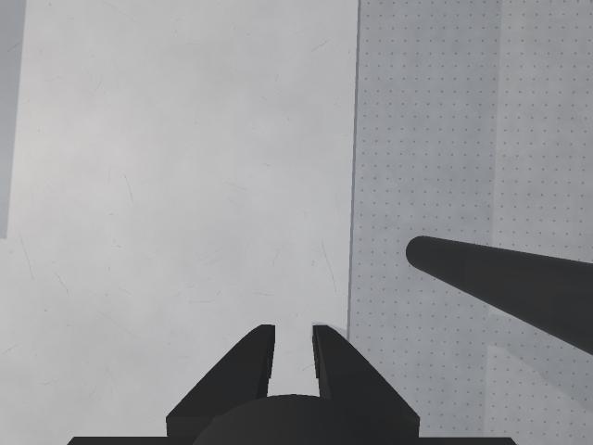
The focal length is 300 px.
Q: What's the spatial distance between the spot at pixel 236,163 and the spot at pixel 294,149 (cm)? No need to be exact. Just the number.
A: 4
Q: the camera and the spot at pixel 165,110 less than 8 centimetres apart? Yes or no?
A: no
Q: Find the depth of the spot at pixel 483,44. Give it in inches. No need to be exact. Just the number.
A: 31
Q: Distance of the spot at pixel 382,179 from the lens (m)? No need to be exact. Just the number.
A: 0.80
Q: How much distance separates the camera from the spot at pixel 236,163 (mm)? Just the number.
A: 185
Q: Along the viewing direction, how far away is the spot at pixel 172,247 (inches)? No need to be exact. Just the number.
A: 7
